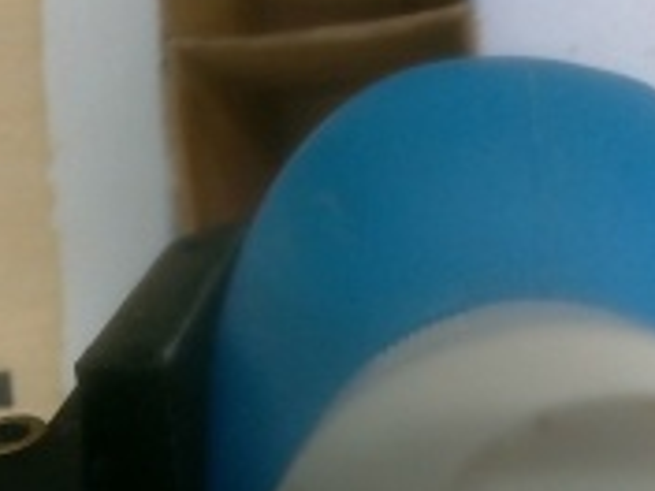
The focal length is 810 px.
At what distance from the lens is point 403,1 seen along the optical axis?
407 millimetres

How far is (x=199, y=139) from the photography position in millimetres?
280

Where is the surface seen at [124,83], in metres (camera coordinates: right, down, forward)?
(-0.107, -0.086, 0.439)

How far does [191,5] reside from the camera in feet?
0.937

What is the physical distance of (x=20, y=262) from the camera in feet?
1.524

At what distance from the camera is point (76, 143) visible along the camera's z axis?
0.445 meters

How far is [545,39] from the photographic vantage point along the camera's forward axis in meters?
0.398

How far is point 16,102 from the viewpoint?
0.459 m

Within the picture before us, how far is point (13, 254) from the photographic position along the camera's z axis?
0.465 meters

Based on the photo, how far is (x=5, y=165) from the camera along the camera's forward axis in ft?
1.518

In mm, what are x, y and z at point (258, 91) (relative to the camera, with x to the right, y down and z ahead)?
(-30, -69, 364)
